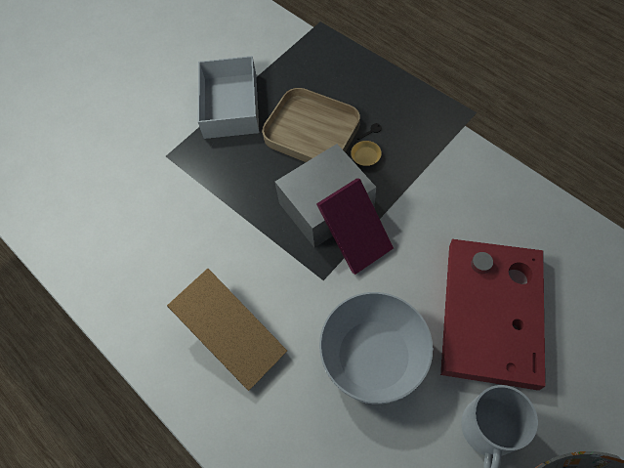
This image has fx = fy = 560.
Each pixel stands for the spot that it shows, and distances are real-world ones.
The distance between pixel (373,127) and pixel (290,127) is 152 mm.
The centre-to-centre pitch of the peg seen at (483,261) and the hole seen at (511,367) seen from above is 160 mm.
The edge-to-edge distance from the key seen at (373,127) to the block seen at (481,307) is 254 mm.
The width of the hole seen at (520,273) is 36 mm.
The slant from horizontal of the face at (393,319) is 48 deg.
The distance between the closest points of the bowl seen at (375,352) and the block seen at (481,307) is 25 mm.
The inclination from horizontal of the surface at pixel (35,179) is 0 deg.
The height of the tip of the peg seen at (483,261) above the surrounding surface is 14 mm.
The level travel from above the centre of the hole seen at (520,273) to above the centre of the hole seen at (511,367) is 148 mm.
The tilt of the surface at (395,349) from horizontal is 0 deg.
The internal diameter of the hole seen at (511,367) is 14 mm.
